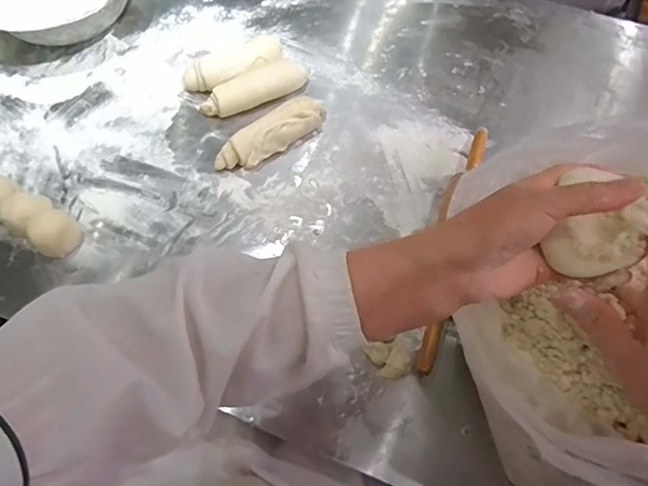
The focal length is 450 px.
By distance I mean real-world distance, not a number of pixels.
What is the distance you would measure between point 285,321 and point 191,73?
1.772 ft

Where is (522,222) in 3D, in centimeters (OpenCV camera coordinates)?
(12.4, -1.3, 28.3)

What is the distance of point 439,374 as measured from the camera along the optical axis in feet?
1.653

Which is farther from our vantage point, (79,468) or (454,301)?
(454,301)

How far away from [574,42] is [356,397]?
659mm

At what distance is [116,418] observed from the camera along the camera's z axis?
24.7 centimetres

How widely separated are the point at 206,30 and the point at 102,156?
27.8 centimetres

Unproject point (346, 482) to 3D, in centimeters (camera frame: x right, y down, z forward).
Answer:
(2.7, 28.7, 54.6)

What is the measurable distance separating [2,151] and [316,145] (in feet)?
1.502

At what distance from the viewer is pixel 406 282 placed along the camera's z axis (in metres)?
0.287

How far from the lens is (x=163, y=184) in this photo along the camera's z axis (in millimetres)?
627

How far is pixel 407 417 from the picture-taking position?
506 millimetres

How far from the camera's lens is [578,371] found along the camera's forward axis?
0.347 metres

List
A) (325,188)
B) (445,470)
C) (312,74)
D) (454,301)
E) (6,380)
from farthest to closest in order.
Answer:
(312,74), (325,188), (445,470), (454,301), (6,380)

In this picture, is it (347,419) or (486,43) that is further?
(486,43)

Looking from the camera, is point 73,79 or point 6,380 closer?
point 6,380

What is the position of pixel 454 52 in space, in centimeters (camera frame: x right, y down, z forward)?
(20.5, -30.0, 71.3)

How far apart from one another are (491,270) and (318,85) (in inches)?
19.82

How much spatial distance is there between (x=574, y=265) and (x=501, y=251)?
76mm

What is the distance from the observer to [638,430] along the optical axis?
0.329 metres

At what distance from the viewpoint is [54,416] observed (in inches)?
9.22

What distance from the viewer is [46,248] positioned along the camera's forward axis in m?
0.576

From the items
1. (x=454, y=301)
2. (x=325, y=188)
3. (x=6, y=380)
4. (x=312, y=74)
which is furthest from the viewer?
(x=312, y=74)
